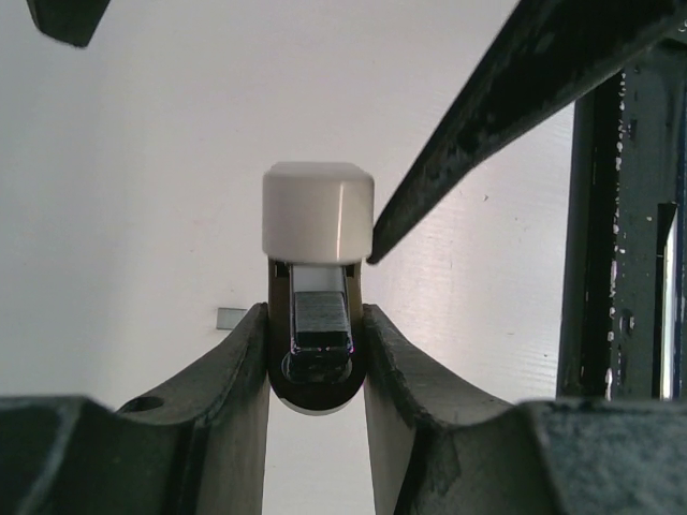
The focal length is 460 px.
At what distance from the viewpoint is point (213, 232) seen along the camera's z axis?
0.901ft

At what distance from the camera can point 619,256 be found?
1.160ft

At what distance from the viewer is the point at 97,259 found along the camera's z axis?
0.26 m

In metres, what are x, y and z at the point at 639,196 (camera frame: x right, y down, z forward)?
(0.229, -0.047, 0.366)

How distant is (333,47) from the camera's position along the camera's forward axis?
0.31m

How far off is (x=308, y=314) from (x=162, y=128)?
0.672 ft

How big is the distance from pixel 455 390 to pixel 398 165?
9.77 inches

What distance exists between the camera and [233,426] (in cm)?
7.2

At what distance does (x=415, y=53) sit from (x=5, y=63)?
25.7 centimetres

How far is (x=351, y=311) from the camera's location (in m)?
0.13

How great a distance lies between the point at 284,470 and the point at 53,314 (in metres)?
0.16

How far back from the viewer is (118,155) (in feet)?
0.87

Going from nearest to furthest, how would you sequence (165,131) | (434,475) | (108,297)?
(434,475) → (108,297) → (165,131)

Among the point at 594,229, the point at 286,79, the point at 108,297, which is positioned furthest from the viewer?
the point at 594,229

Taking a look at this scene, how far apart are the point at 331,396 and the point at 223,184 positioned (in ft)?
0.63

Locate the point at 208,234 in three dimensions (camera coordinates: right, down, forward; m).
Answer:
(-0.081, -0.014, 0.274)

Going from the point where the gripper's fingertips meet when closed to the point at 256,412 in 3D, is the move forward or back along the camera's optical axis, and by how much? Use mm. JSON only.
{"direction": "back", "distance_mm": 54}

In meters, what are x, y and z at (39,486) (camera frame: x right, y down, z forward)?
(-0.020, 0.015, 0.030)

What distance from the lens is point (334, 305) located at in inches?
4.85

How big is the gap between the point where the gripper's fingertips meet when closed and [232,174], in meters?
0.16

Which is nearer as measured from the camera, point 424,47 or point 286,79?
point 286,79

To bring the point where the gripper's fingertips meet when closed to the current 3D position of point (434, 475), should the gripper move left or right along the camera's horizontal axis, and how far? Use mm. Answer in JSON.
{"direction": "right", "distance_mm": 19}

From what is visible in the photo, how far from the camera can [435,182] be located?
0.274 feet

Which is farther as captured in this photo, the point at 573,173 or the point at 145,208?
the point at 573,173

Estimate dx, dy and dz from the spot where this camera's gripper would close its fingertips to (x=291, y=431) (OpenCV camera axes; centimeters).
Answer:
(-2.3, 8.5, 12.3)

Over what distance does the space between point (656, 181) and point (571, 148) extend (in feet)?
0.25

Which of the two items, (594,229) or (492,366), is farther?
(594,229)
